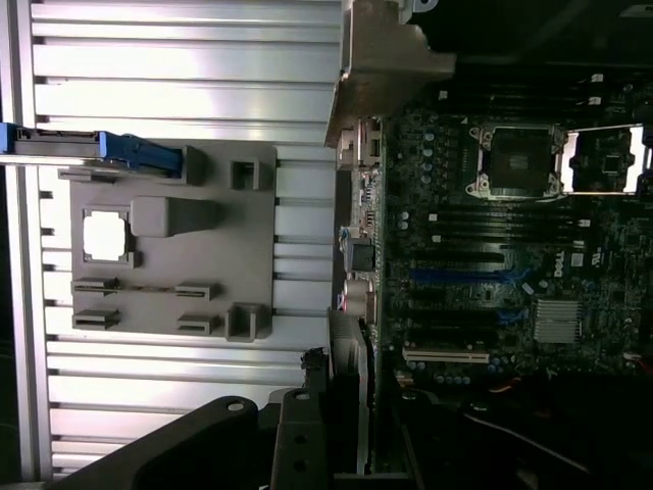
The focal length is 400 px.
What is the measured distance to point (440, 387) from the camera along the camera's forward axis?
41.3cm

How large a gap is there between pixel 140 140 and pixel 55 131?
2.16 inches

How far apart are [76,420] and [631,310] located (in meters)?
0.618

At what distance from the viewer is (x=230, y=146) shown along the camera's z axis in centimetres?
41.6

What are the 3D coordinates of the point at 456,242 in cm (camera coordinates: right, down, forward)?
(13.1, -0.7, 40.1)

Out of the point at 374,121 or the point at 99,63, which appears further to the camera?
the point at 99,63

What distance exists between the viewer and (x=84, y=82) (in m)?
0.419

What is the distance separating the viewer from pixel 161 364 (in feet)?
1.466

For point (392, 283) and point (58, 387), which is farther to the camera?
point (58, 387)

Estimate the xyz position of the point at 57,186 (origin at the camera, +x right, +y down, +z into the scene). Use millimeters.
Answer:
(-289, -69, 430)

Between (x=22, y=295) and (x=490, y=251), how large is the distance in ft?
1.663

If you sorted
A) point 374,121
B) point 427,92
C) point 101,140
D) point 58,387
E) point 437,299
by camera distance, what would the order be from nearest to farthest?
point 374,121, point 101,140, point 427,92, point 437,299, point 58,387

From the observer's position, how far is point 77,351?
45.0 cm

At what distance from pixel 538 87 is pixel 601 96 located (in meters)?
0.058

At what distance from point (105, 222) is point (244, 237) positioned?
0.466 feet

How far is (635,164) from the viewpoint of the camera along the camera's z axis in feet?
1.133

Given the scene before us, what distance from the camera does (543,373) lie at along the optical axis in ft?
1.365

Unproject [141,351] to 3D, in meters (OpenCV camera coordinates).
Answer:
(-0.206, 0.114, 0.446)

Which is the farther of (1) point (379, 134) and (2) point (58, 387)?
(2) point (58, 387)

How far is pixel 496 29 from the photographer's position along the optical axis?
1.005 feet

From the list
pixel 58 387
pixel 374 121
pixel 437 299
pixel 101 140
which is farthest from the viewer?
pixel 58 387

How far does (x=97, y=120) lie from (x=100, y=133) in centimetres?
19.7

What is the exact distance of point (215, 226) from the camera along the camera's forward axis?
42.2cm
